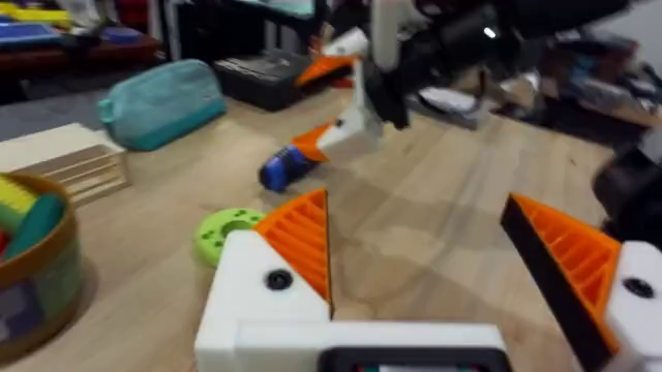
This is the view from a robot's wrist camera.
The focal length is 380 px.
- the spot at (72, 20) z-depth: 1432 mm
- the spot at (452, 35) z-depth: 336 mm
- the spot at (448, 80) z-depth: 363 mm
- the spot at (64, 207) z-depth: 297 mm
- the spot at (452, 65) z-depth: 349 mm
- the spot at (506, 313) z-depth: 395 mm
